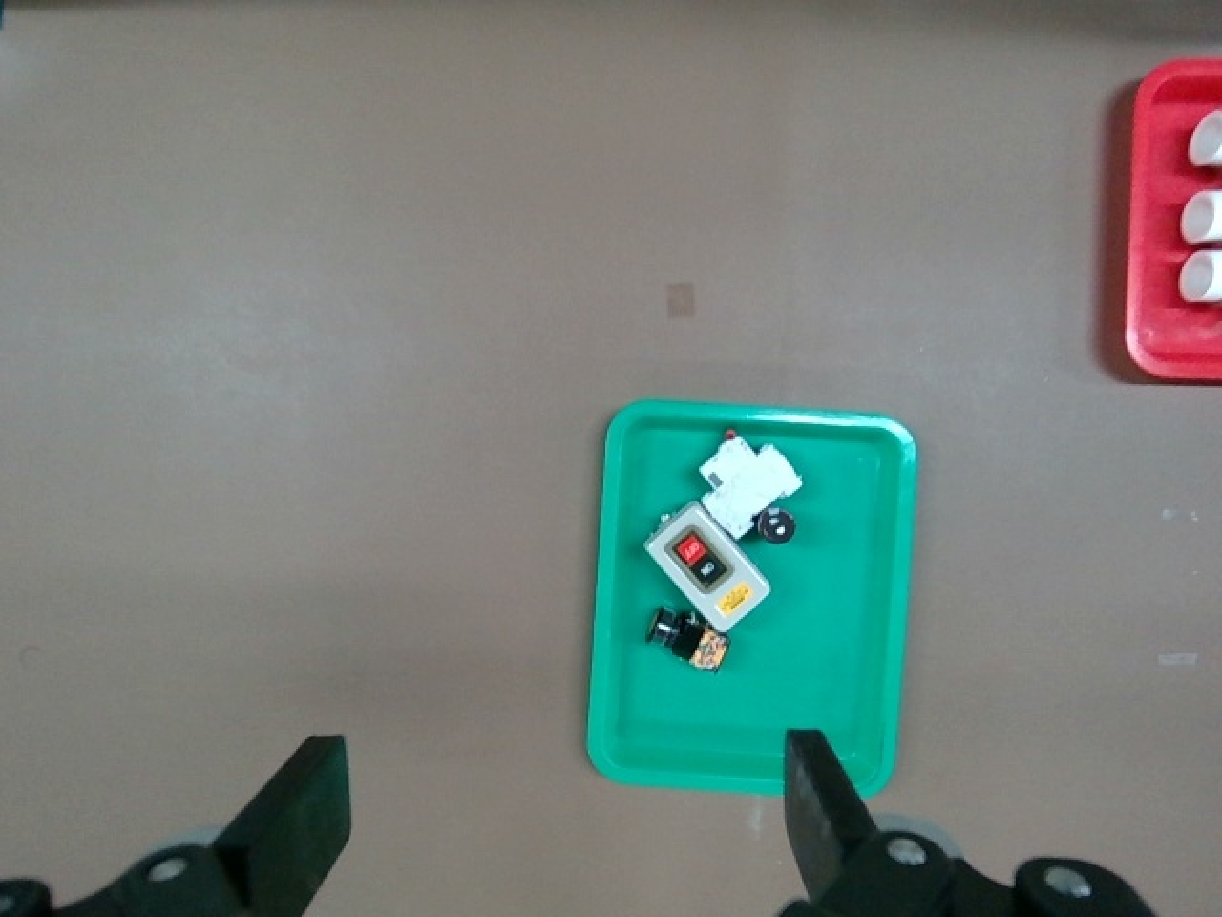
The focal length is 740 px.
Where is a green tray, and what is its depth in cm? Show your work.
Position in the image: (816, 654)
Opposite edges: (738, 790), (765, 407)
Size in the image = sqrt((765 - 738)**2 + (790 - 407)**2) = 384 px
Real size ~ 32.8 cm
Depth = focal length * real size / size in the image = 740 * 32.8 / 384 = 63.2 cm
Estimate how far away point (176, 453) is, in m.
0.67
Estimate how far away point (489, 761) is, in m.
0.67
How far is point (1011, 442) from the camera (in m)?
0.64
